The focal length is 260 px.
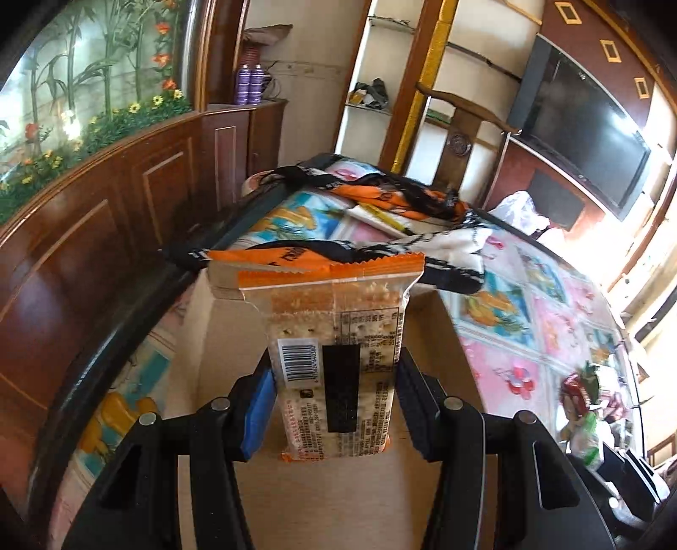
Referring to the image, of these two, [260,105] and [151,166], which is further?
[260,105]

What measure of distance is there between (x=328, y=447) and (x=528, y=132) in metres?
1.574

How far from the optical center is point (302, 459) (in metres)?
0.117

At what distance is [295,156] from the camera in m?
1.499

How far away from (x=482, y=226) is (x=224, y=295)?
0.366m

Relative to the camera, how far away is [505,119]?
100.1cm

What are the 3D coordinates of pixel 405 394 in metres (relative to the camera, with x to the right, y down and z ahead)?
(0.027, 0.043, 0.094)

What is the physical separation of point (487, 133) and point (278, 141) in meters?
1.263

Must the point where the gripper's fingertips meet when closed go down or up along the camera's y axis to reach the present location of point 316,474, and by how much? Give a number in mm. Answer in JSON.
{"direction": "down", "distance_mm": 86}

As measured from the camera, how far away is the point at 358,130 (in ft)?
4.133

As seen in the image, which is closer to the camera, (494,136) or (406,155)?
(406,155)

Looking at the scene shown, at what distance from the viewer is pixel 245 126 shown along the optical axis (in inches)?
41.48

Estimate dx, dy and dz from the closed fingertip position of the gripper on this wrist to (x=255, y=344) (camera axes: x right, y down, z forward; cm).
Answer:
(-6.3, 1.1, 6.0)

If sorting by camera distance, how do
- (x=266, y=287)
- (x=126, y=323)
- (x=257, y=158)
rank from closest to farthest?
(x=266, y=287), (x=126, y=323), (x=257, y=158)

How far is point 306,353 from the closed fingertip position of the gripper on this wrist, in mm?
33

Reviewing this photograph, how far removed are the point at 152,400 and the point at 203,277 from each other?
10.5 centimetres

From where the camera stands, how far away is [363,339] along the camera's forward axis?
10.0cm

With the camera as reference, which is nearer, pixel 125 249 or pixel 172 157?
pixel 125 249

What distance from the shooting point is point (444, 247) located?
30.4cm

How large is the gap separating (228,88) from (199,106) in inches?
10.38

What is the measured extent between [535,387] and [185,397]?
334mm

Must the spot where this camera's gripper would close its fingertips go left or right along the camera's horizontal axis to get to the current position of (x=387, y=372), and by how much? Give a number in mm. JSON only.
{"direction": "right", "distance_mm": 22}

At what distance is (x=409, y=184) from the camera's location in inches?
15.97

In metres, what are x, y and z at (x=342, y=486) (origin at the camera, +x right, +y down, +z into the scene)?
(0.003, 0.129, 0.130)

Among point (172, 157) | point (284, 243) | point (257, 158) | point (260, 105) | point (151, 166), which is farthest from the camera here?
point (257, 158)

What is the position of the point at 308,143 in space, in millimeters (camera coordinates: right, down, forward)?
(-178, -869, 1427)

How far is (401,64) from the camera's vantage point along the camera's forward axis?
3.154 feet
